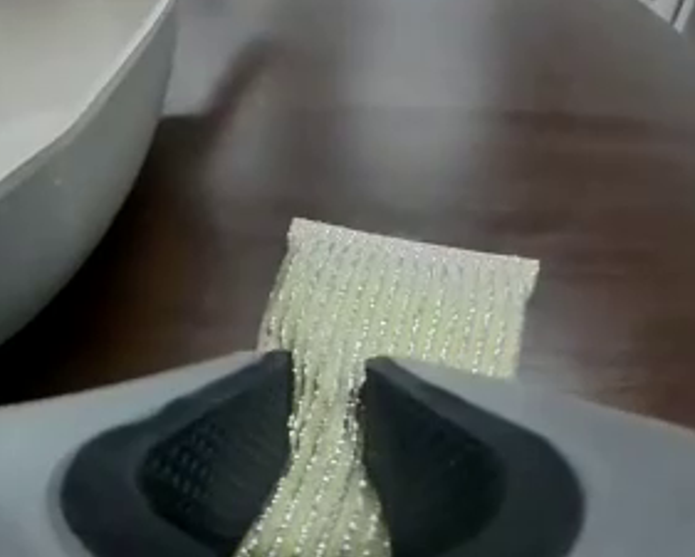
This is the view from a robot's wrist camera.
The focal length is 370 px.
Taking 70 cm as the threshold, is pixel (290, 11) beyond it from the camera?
Nope.
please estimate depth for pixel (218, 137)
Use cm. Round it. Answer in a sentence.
Pixel (218, 137) is at a depth of 20 cm.
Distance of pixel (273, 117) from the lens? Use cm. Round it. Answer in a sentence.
From where the picture was taken, pixel (273, 117) is about 21 cm away.
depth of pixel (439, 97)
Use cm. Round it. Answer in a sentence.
Pixel (439, 97) has a depth from the camera of 22 cm.
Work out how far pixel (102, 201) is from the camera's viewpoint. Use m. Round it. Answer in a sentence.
Pixel (102, 201) sits 0.11 m from the camera.
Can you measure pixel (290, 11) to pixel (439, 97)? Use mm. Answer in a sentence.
The segment joining pixel (290, 11) and pixel (439, 97) has a length of 201 mm.
